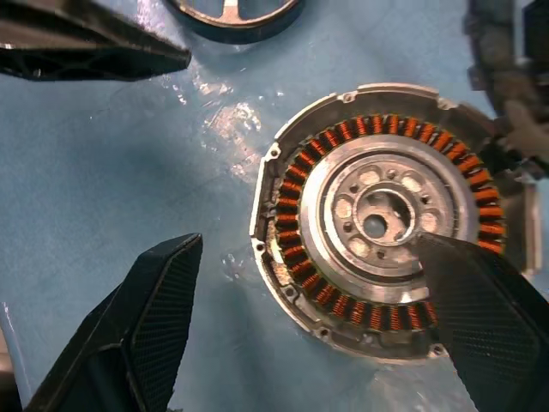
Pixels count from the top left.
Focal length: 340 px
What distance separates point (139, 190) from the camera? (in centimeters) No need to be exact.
16cm
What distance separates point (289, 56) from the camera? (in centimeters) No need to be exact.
17cm
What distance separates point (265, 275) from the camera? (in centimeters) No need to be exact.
11cm
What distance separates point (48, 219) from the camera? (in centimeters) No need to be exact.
17cm
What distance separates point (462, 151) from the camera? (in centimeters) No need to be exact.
12cm
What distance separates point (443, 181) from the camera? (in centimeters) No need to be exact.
12cm
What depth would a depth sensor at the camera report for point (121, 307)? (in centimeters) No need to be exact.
6cm
